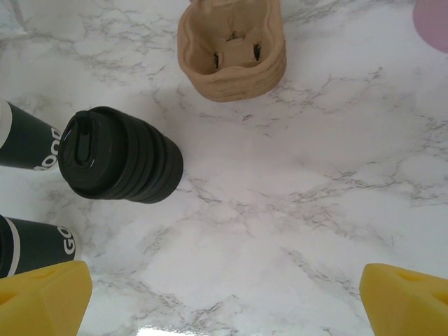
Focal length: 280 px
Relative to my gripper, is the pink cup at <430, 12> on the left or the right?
Looks like right.
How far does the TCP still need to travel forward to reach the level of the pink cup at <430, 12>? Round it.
25 centimetres forward.
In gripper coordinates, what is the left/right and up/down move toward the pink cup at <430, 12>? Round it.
The gripper should go 21 centimetres right and 10 centimetres up.
